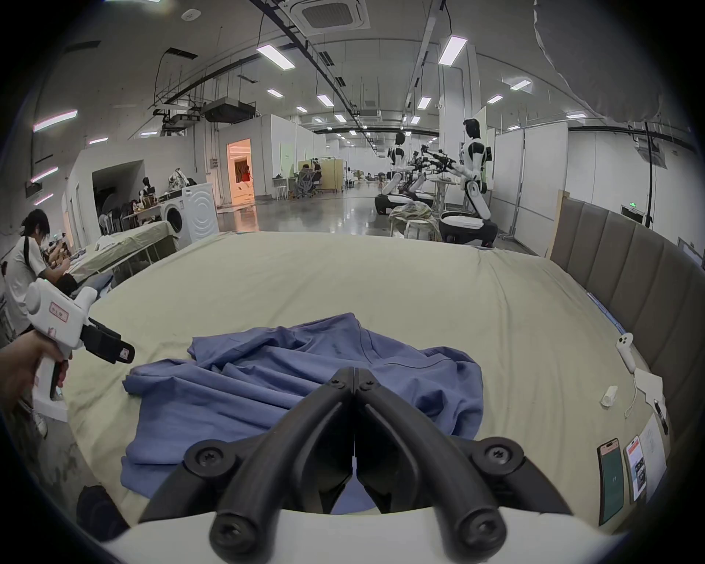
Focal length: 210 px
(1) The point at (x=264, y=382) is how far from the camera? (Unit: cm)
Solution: I'd estimate 25.9 centimeters.
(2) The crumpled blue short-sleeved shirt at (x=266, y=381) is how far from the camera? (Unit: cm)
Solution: I'd estimate 26.0 centimeters.
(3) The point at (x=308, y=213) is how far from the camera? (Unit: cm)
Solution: I'd estimate 427.3 centimeters.
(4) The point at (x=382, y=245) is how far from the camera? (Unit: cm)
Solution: I'd estimate 84.5 centimeters.
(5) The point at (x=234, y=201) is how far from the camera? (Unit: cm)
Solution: I'd estimate 621.4 centimeters.
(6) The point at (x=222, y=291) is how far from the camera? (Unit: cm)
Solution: I'd estimate 51.2 centimeters.
